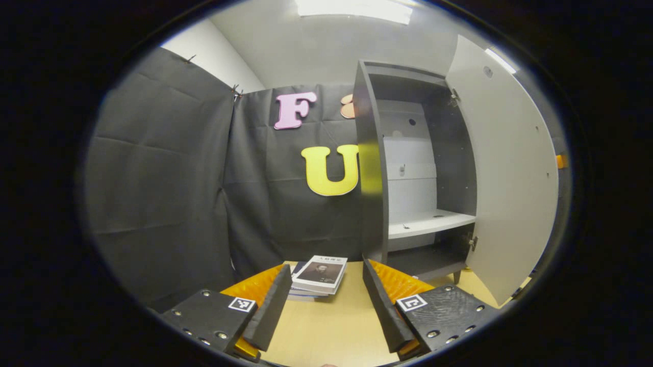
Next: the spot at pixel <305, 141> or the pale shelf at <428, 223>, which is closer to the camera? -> the pale shelf at <428, 223>
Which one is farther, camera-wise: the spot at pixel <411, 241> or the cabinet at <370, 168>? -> the spot at pixel <411, 241>
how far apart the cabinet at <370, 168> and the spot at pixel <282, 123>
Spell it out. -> seventy-seven centimetres
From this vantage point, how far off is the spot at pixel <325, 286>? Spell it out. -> forty-seven centimetres
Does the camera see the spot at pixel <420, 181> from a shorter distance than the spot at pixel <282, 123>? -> yes
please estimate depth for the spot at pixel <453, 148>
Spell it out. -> fifty-two centimetres
